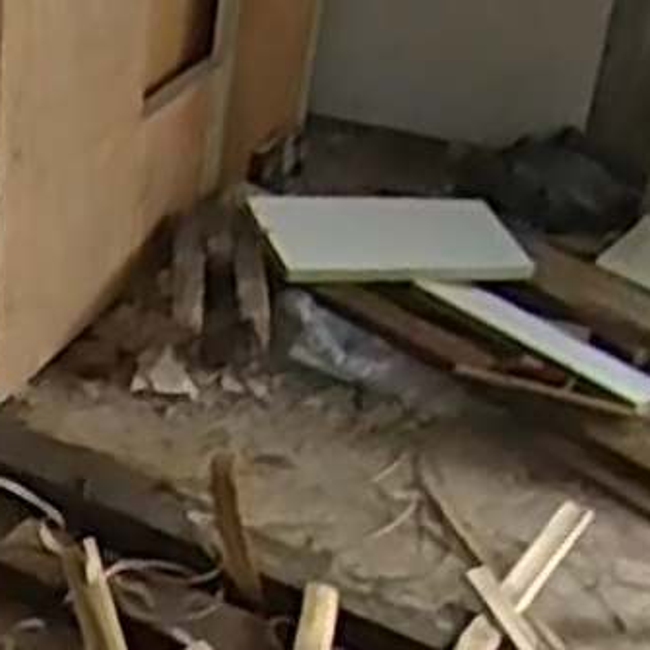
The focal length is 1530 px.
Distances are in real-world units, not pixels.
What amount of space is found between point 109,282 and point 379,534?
0.395m

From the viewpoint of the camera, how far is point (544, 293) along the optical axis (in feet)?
5.387

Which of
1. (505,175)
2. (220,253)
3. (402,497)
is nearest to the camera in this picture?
(402,497)

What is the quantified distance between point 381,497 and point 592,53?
771 mm

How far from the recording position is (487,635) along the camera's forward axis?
116.7cm

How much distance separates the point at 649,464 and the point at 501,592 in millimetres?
288

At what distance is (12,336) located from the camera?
1.373 metres

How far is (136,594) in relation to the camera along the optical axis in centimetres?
118.7

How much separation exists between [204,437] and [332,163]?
608 millimetres

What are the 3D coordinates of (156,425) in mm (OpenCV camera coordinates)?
(-158, 94, 1419)

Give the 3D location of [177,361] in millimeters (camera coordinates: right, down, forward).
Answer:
(-143, 36, 1477)

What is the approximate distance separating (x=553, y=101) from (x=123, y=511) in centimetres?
92.0

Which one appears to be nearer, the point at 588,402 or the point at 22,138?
the point at 22,138

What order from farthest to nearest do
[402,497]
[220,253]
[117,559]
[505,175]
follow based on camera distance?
[505,175] → [220,253] → [402,497] → [117,559]

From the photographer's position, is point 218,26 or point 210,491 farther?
point 218,26

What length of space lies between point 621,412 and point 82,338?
1.729 feet

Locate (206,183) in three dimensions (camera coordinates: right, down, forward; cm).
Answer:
(-13.1, -15.6, 168.9)

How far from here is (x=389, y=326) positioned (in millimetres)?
1521

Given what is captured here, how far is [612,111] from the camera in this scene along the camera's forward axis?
193.5cm

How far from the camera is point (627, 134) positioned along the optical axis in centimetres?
192.1

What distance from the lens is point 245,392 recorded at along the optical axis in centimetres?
147.4

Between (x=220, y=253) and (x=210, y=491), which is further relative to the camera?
(x=220, y=253)

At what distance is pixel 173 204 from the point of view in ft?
5.351
